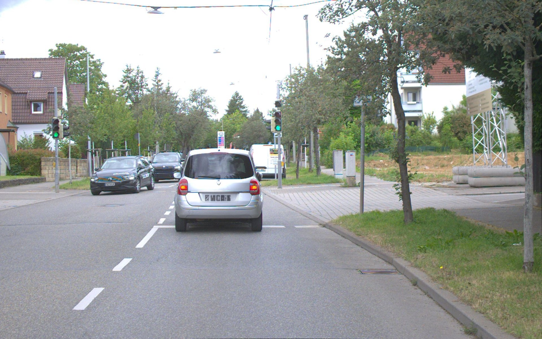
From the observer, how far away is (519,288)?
9.53 m

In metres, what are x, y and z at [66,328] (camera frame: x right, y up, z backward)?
(-1.73, -1.38, -8.25)

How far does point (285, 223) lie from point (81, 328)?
40.3 feet

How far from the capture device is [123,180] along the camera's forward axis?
3712 cm

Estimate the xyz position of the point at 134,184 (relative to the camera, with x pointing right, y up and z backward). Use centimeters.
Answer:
(-518, -69, -3715)

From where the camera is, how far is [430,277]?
11.1 metres

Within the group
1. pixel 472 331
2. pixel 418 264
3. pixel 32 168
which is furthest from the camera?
pixel 32 168

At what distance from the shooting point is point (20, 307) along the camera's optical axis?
371 inches

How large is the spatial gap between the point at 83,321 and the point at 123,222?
37.8 feet

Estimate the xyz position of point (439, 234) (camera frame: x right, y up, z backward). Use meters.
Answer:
(2.62, -1.05, -14.86)

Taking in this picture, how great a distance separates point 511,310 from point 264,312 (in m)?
2.27

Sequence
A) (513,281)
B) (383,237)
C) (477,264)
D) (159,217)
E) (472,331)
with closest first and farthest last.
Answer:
1. (472,331)
2. (513,281)
3. (477,264)
4. (383,237)
5. (159,217)

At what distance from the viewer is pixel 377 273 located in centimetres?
1226

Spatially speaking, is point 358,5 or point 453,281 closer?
point 453,281

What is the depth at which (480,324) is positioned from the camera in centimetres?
809

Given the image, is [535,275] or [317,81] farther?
[317,81]

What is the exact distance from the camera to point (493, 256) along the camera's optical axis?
11899 millimetres

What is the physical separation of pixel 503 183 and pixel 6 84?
161 feet

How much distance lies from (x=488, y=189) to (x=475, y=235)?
58.4 ft

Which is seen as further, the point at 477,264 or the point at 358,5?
the point at 358,5

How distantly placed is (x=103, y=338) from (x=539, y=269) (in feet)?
15.7

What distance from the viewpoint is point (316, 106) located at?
48891 mm

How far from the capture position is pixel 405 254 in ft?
44.0
